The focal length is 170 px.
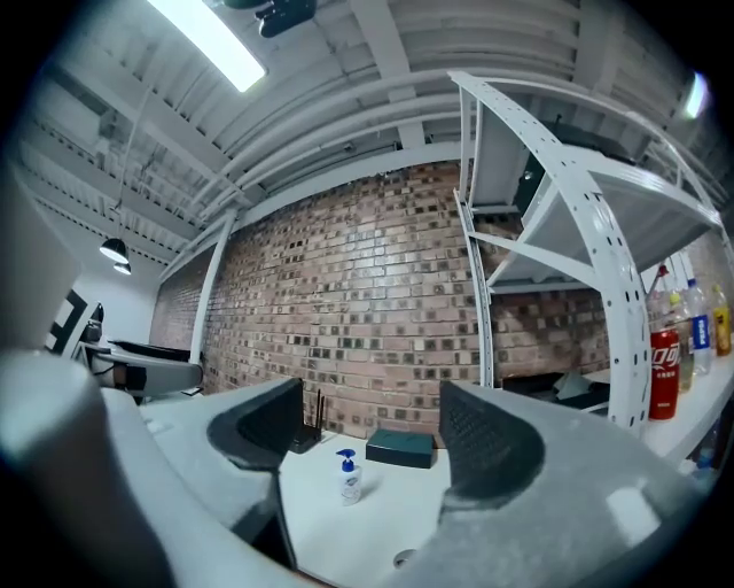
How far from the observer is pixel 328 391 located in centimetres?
77.4

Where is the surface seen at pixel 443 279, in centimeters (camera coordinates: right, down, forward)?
(33.6, -7.0, 74.4)

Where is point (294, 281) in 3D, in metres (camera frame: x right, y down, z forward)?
(-0.476, -0.084, 1.057)

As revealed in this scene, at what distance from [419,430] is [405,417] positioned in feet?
0.26

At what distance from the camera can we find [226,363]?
43.58 inches

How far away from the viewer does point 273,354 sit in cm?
95.6

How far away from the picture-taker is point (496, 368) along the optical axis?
0.57 meters

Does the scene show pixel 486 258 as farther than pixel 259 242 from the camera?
No

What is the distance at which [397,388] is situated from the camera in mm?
676

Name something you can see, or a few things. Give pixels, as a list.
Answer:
- bottle (346, 477)

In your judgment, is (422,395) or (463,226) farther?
(463,226)

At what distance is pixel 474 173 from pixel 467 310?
1.887 feet

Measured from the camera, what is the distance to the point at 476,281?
2.088 feet

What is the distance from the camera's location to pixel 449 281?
2.403 ft

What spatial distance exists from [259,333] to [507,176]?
1611 mm

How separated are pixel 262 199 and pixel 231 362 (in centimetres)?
182.5

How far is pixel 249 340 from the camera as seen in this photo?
42.06 inches

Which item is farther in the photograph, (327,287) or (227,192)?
(227,192)
